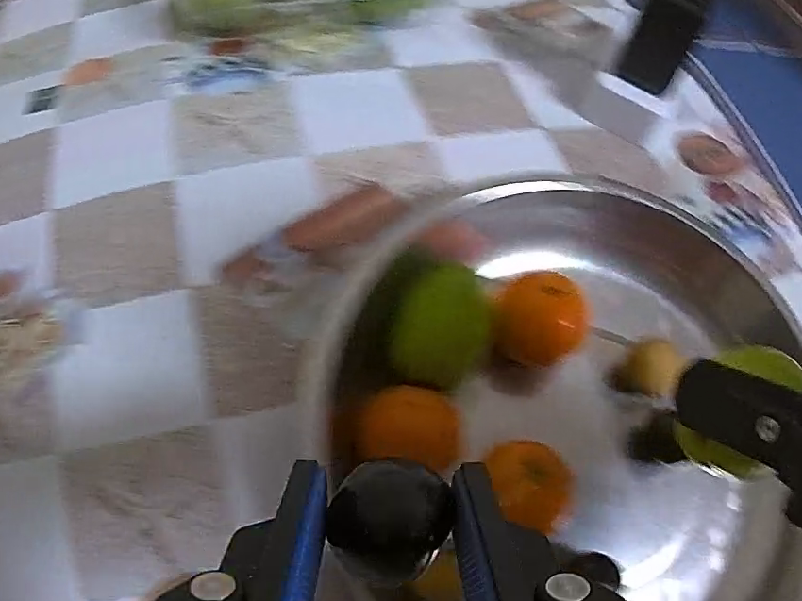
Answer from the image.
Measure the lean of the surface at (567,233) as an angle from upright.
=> 39°
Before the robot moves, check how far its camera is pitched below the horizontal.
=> 61°
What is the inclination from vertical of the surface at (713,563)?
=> 88°
